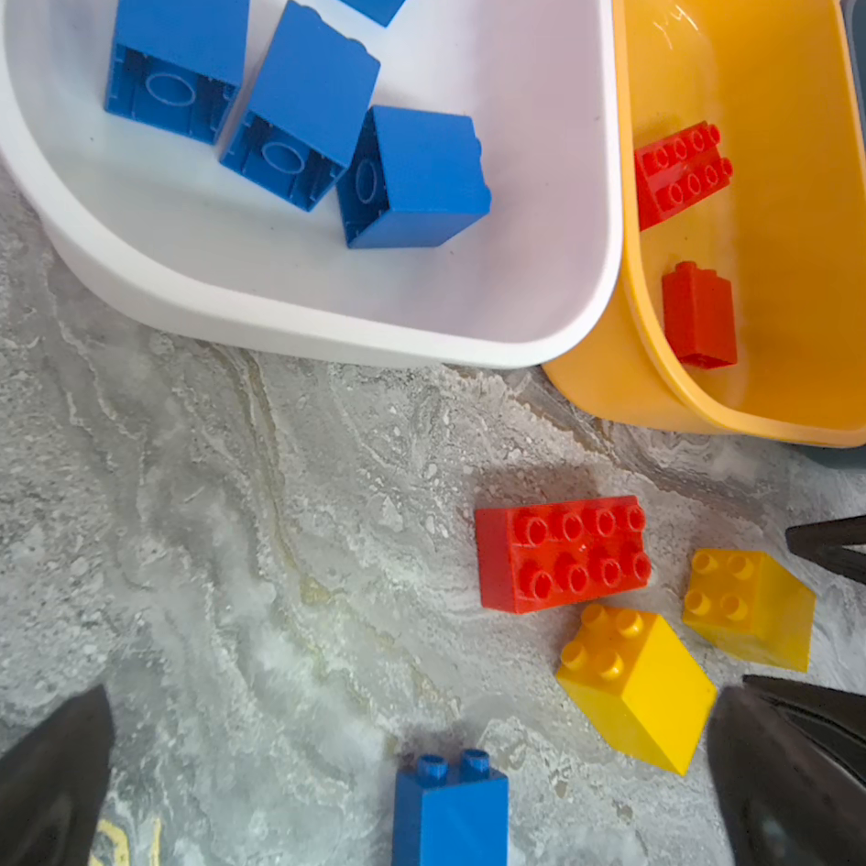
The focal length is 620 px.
The camera is separated from the small blue brick near (291, 145) by 18 cm.
To grasp the small blue brick near (291, 145), the gripper must open about 3 cm.
Given the blue lego near (175, 80) and the yellow brick near (633, 675), the farther one from the lens is the yellow brick.
